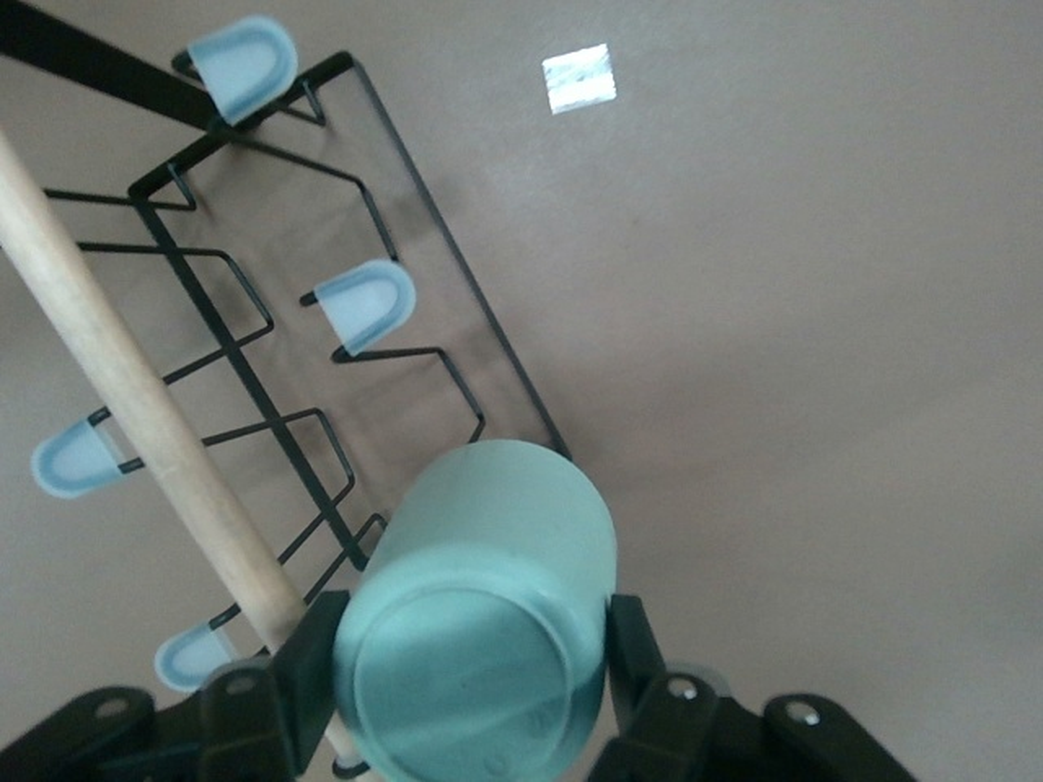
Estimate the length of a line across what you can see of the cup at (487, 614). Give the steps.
Physical size ≈ 5.3 cm
Edge pixels: (352, 600), (603, 627)
Apparent size = sqrt((603 - 352)^2 + (627 - 600)^2) = 252 px
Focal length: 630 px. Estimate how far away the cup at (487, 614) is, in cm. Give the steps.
Distance = focal length * physical size / apparent size = 630 * 5.3 / 252 = 13.2 cm
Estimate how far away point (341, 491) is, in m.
0.343
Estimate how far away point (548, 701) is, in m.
0.130
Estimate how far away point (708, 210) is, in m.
0.301
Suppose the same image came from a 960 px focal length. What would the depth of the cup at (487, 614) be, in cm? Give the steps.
Distance = focal length * physical size / apparent size = 960 * 5.3 / 252 = 20.2 cm
